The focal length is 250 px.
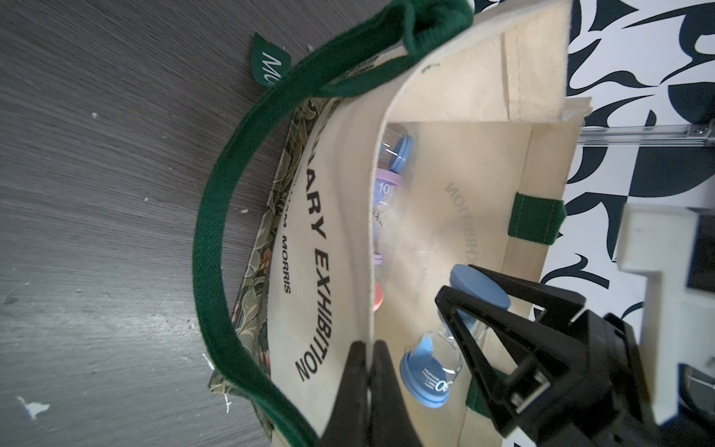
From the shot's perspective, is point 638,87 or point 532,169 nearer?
point 532,169

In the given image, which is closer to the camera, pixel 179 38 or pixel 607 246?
pixel 179 38

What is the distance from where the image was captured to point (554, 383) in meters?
0.11

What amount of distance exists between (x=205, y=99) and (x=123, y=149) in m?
0.07

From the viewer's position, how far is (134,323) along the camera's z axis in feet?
0.65

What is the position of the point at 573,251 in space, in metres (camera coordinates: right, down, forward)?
(0.579, 0.087, 0.680)

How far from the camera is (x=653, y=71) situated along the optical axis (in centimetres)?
51.6

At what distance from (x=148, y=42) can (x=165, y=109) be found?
42mm

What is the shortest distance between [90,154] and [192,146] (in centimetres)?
5.9

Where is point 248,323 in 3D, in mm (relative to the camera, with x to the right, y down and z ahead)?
(-113, 100, 253)

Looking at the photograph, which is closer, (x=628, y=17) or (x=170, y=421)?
(x=170, y=421)

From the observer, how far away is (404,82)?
0.09 m

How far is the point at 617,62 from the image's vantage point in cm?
53.4

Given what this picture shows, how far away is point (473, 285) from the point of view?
0.583 feet

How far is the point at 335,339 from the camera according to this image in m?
0.10

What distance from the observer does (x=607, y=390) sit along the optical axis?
0.10 metres

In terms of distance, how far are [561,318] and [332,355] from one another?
0.16 meters

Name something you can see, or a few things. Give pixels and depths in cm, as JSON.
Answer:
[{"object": "blue cap", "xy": [479, 289], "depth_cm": 17.5}]
